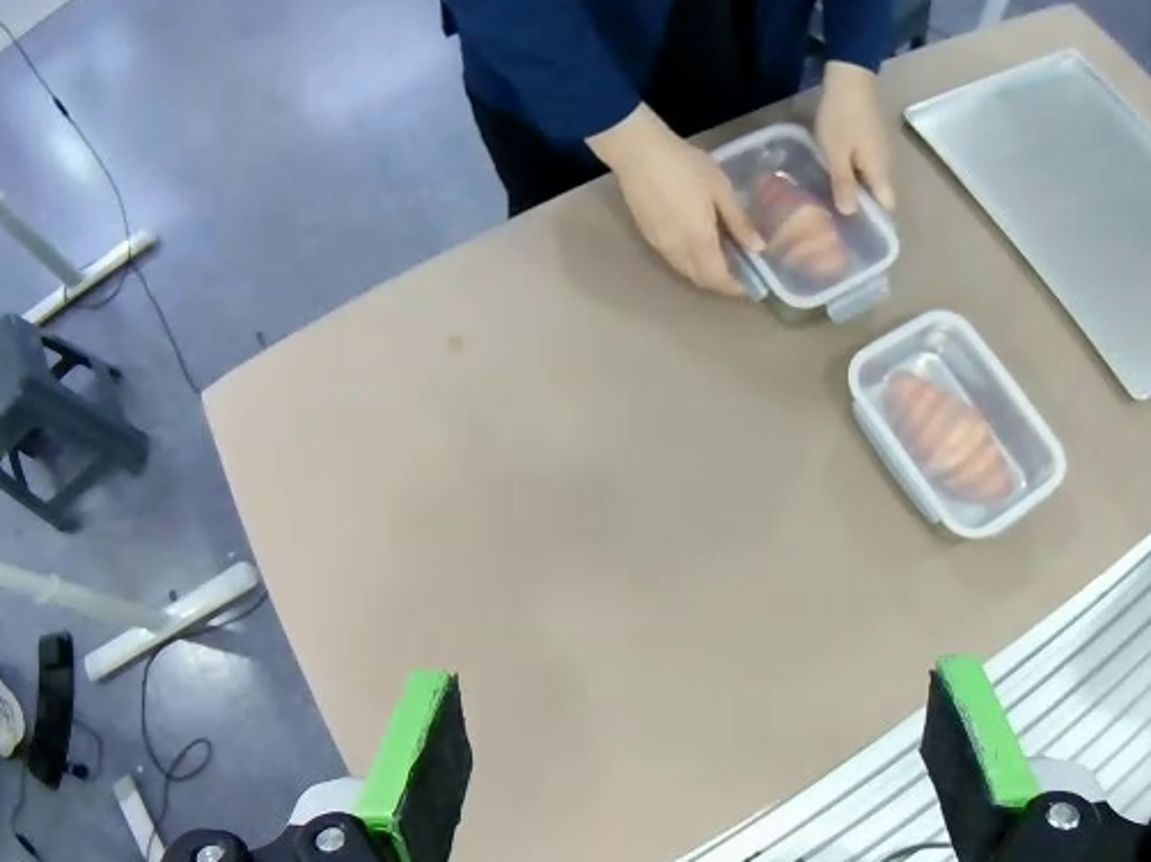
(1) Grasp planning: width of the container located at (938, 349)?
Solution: about 19.8 centimeters
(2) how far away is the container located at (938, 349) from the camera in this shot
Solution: about 75.1 centimeters
